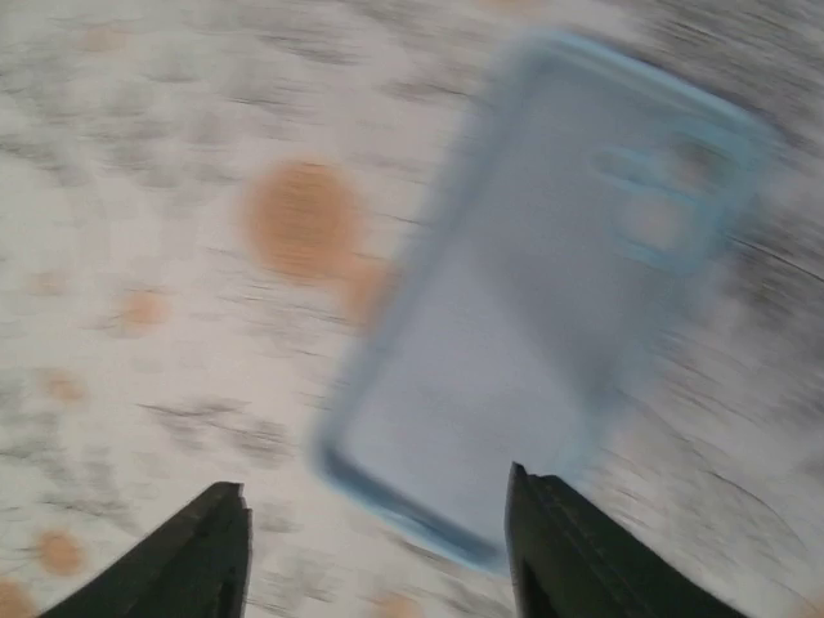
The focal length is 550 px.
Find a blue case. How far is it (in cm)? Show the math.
Position in the image: (598, 187)
Endpoints: (389, 519), (661, 71)
Span in the image = √((661 − 389)² + (519 − 71)²) = 524 px
Real span ≈ 16.1 cm
Distance = focal length × real span / span in the image = 550 × 16.1 / 524 = 16.9 cm
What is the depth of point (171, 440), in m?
0.20
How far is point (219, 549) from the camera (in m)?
0.07
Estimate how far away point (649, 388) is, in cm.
16.6
